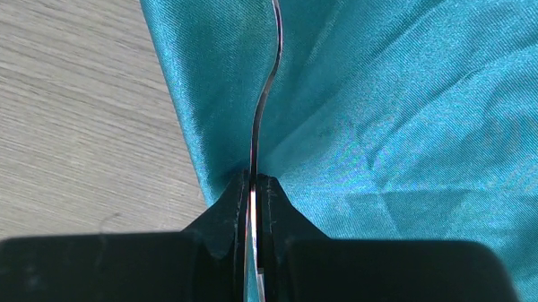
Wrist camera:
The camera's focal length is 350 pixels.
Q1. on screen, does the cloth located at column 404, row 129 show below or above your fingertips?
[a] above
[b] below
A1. [a] above

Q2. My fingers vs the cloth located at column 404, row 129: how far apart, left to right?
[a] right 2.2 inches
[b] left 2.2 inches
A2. [a] right 2.2 inches

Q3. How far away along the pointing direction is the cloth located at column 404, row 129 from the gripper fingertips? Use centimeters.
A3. 0.7 centimeters

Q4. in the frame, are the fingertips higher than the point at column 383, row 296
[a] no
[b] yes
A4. [b] yes

